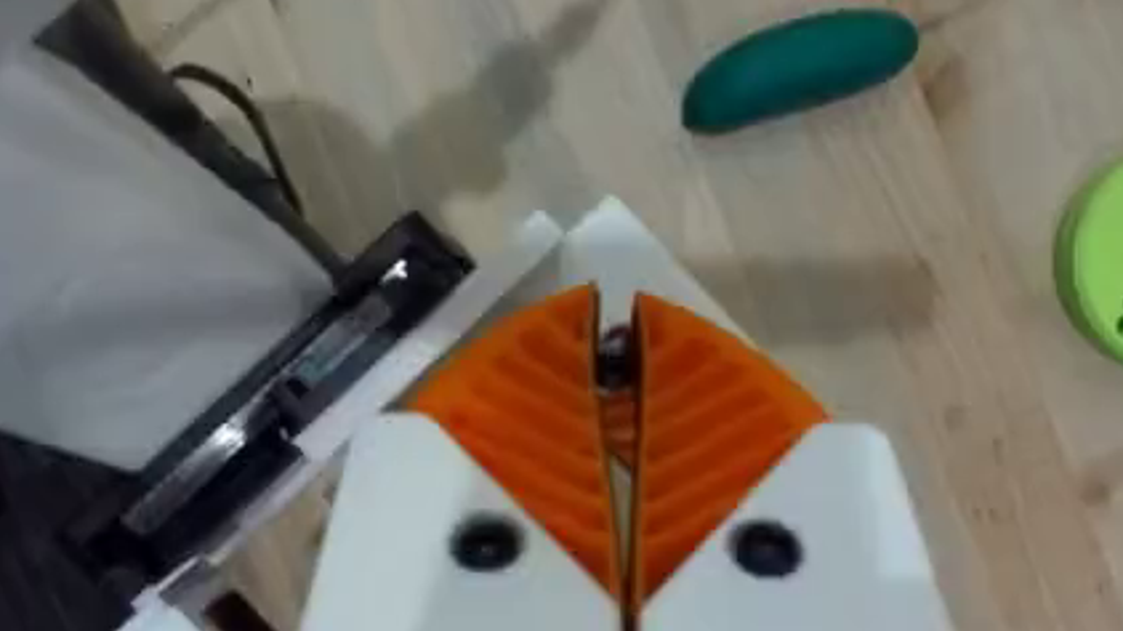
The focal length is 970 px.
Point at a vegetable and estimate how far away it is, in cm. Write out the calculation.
Location: (802, 70)
Edges: (681, 104), (916, 25)
Apparent size = √((916 − 681)² + (104 − 25)²) = 248 px
True size ≈ 9.0 cm
Depth = focal length × true size ÷ apparent size = 970 × 9.0 ÷ 248 = 35.2 cm
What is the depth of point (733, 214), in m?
0.386
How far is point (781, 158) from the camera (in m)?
0.385
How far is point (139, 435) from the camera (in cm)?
19.1
